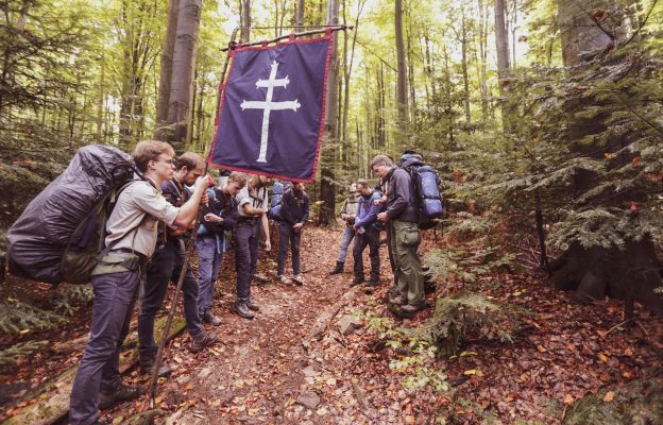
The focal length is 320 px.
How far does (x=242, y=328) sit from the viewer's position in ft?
16.9

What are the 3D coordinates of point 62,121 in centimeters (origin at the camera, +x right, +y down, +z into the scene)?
(-585, -197, 693)

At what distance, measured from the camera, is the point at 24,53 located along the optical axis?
14.1 feet

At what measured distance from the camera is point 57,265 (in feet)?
8.53

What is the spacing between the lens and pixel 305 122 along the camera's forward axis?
3932 millimetres

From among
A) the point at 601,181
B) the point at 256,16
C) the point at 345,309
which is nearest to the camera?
the point at 601,181

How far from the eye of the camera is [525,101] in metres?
4.11

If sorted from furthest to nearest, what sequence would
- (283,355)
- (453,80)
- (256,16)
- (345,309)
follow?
(256,16) → (453,80) → (345,309) → (283,355)

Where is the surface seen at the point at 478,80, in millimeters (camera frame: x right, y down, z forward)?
(9367, -8420, 20312)

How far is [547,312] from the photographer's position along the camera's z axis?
4332 millimetres

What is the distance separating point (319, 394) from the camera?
3738mm

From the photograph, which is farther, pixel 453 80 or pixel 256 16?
pixel 256 16

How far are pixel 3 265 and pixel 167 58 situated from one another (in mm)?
5324

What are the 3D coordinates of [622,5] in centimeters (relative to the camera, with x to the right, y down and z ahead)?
(306, -217, 336)

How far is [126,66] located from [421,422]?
14208 millimetres

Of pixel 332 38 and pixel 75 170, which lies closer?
pixel 75 170

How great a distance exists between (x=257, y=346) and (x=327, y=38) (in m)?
4.33

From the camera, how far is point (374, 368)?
13.6 feet

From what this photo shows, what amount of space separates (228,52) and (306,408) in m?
4.61

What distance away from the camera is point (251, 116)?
162 inches

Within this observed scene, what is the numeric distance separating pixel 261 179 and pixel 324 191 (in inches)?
279

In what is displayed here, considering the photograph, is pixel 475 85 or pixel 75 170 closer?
pixel 75 170

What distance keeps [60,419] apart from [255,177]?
13.3 feet
